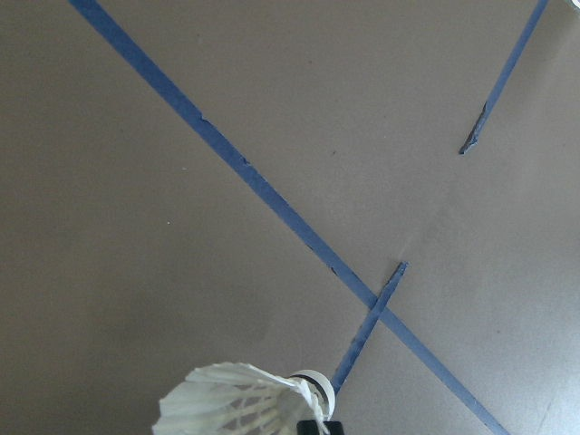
Which sits further from the lens, the point at (55, 379) or the point at (412, 21)?
The point at (412, 21).
what is distance of the point at (234, 255) to the camera
Roughly is fine.
Roughly 24 centimetres.
What is the distance between the camera and the point at (101, 162)? Roughly is fine.
Roughly 20 centimetres.
